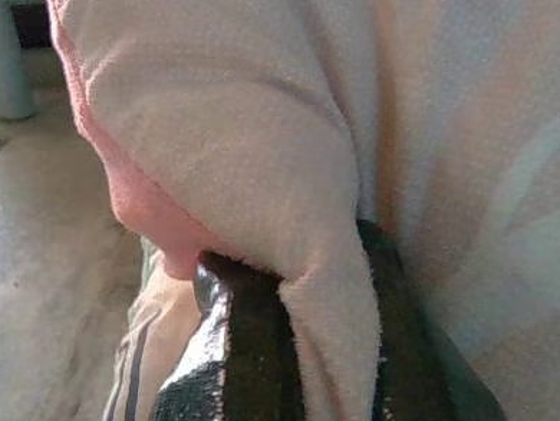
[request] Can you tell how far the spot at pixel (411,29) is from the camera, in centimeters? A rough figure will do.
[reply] 10
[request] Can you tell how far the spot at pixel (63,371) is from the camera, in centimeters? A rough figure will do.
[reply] 61
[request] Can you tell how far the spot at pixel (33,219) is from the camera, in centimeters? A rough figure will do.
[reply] 87
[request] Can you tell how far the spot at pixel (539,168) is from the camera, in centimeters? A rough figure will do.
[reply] 9
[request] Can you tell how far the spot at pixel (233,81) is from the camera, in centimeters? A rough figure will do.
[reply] 9
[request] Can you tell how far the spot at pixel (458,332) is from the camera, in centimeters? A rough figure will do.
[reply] 9
